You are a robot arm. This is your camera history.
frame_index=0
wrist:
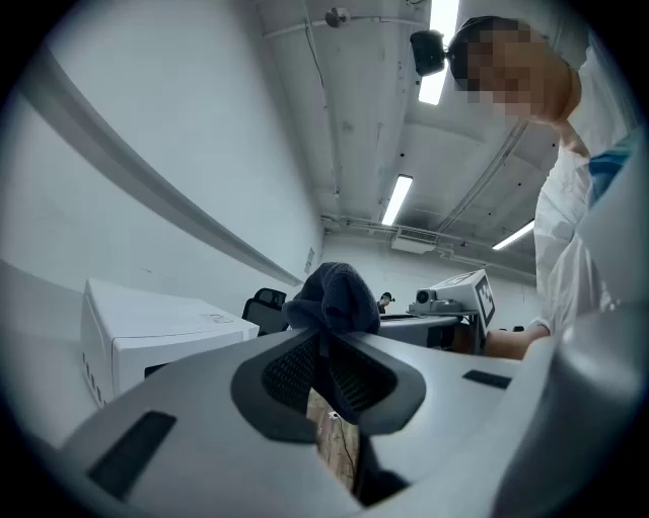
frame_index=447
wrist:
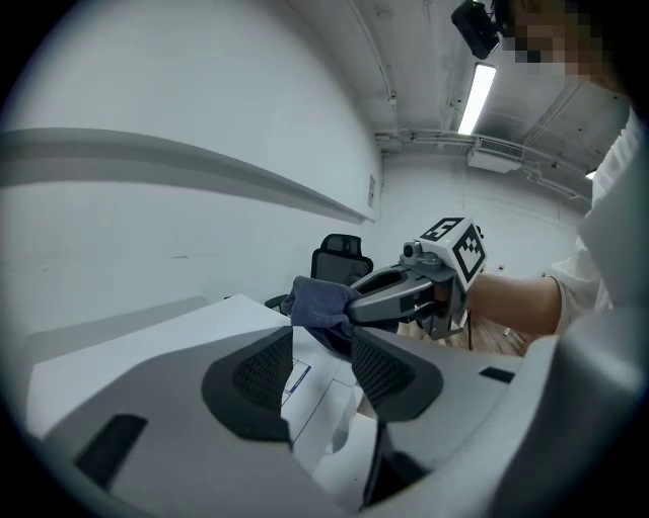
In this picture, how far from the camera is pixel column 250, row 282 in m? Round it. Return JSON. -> {"estimate_m": 1.0}
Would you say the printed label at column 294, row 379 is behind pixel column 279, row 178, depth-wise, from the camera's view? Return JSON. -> {"estimate": false}
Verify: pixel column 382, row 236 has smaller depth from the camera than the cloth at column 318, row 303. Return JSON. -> {"estimate": false}
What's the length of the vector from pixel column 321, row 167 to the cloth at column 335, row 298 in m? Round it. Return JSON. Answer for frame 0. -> {"estimate_m": 2.6}
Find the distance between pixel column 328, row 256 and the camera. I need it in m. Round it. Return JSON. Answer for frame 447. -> {"estimate_m": 1.2}
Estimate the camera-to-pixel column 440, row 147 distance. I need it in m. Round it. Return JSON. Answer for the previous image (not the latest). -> {"estimate_m": 1.6}
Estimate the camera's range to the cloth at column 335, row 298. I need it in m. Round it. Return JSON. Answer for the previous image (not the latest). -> {"estimate_m": 0.1}
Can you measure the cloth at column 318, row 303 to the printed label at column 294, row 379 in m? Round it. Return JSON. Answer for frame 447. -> {"estimate_m": 0.1}
